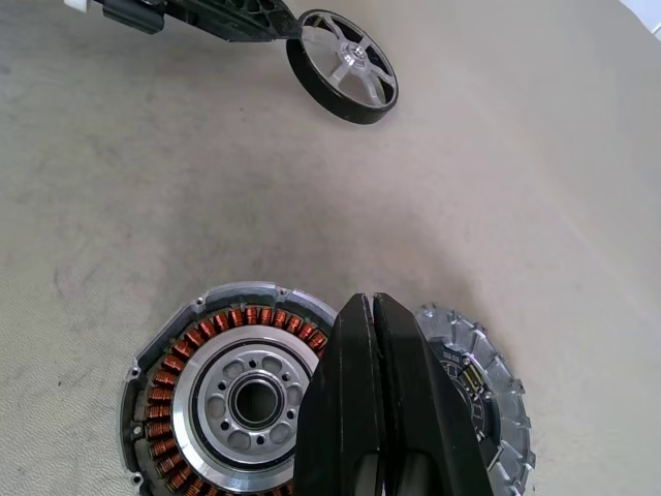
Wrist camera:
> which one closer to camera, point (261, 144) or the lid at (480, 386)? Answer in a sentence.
Point (261, 144) and the lid at (480, 386) differ in depth, and the closer of them is the lid at (480, 386).
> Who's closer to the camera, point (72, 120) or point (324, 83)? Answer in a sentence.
Comparing point (72, 120) with point (324, 83), the nearer to the camera is point (72, 120).
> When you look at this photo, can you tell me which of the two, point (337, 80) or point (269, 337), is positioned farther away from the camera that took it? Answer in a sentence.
Comparing how far point (337, 80) and point (269, 337) are from the camera, the farther is point (337, 80).
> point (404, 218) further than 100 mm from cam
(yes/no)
yes
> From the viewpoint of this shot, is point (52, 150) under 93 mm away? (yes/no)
no
